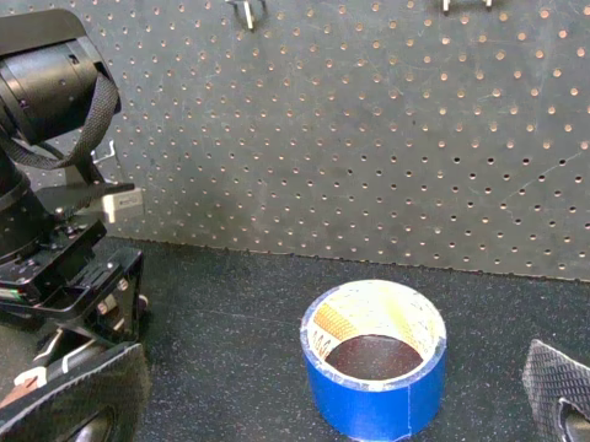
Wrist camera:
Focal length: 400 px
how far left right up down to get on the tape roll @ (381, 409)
Right: 23 millimeters; down: 122 millimeters
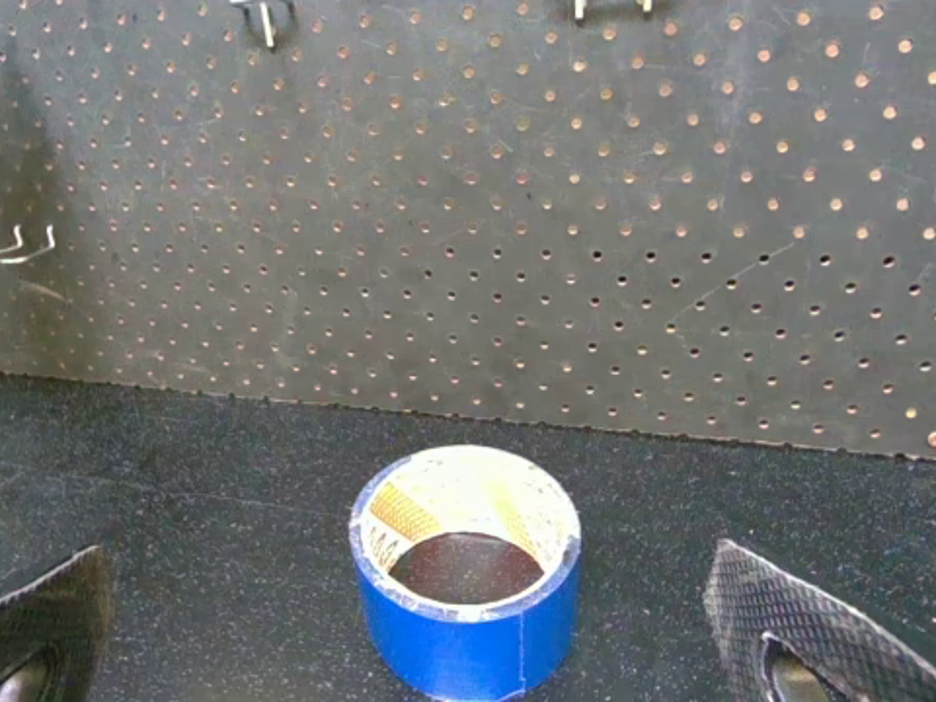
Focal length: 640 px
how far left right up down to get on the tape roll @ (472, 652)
Right: 20 millimeters; down: 123 millimeters
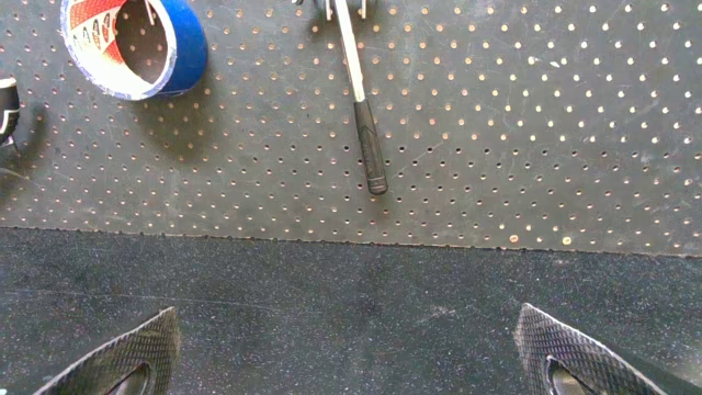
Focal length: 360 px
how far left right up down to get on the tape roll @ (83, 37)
Left: 222 millimeters; up: 53 millimeters
